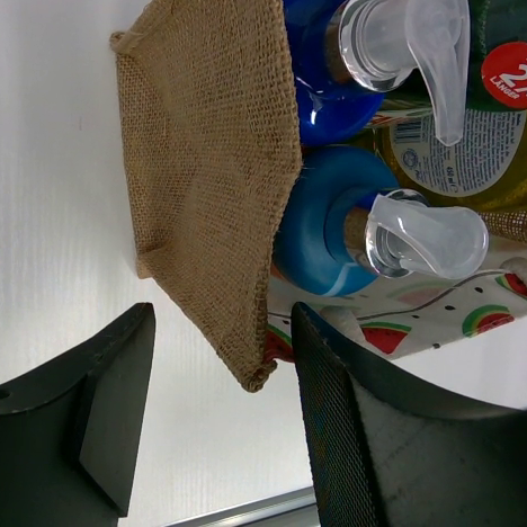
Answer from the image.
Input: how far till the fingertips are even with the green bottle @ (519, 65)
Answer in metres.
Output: 0.058
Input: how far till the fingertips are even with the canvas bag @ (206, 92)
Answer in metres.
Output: 0.074
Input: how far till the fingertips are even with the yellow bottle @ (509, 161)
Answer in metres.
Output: 0.106
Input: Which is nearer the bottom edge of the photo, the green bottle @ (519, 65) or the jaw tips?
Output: the jaw tips
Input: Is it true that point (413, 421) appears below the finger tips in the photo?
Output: yes
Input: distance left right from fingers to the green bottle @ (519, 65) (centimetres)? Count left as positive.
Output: -9.7
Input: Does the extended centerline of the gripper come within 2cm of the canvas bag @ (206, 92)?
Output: no
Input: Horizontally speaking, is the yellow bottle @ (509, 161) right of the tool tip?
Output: yes
